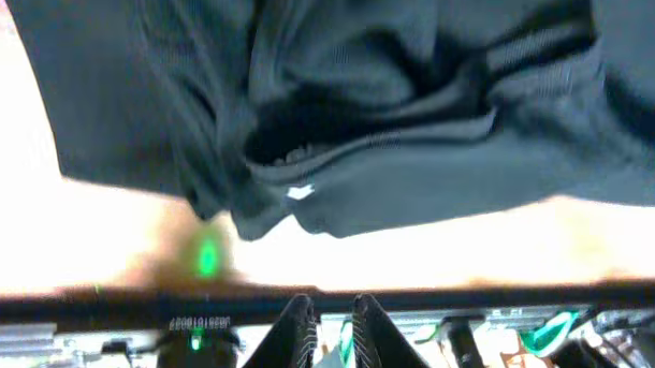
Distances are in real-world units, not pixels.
Operator: Tell me the distance between point (177, 67) and point (125, 20).
Robot: I'd say 1.3 inches.
Operator: Okay, point (571, 149) versus point (125, 20): which one's closer to the camera?
Robot: Point (125, 20) is closest.
Operator: I'd like the distance from the camera to point (396, 143).
Robot: The camera is 5.6 inches from point (396, 143).
Operator: nearer the camera? point (462, 108) or point (61, 165)
Robot: Point (462, 108) is closest.
Operator: How far into the scene is point (56, 75), counting from the camera?
Robot: It's 5.8 inches away.
